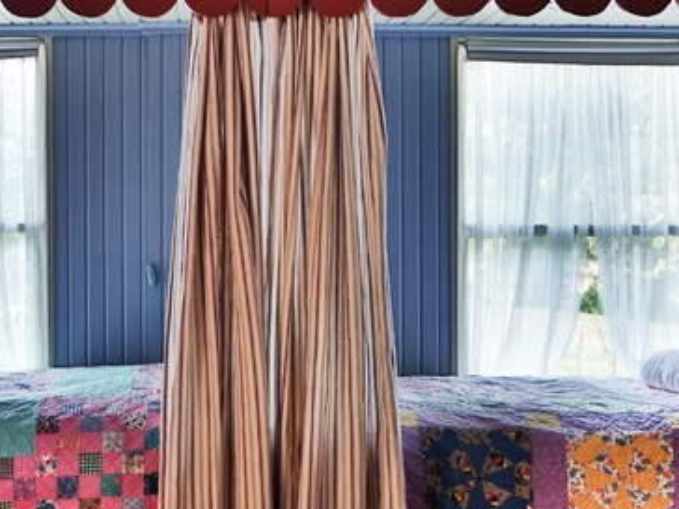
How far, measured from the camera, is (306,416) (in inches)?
155

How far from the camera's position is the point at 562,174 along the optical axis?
5.98 m

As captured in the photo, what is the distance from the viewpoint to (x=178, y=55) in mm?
5772

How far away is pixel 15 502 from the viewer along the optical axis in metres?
3.99

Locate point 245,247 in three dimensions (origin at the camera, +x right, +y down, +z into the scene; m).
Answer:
(-0.27, -0.02, 3.92)

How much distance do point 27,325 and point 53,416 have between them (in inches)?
64.8

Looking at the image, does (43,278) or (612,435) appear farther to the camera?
(43,278)

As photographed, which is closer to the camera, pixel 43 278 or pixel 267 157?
pixel 267 157

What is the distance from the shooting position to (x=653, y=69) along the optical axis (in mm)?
6047

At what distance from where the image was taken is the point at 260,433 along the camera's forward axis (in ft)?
12.7

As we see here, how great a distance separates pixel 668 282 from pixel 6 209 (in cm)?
279

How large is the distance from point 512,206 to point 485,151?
252 millimetres

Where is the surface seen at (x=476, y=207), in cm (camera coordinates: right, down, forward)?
(57, -19, 593)

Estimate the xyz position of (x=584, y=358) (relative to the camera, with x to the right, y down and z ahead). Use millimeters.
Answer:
(1028, 446, 5977)

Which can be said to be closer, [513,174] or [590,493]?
[590,493]

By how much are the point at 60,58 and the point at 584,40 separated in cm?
219

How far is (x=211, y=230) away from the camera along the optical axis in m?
3.92

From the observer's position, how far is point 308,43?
4.02 metres

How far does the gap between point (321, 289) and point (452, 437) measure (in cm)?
63

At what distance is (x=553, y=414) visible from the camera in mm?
4390

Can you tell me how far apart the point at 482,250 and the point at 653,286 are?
0.74 meters
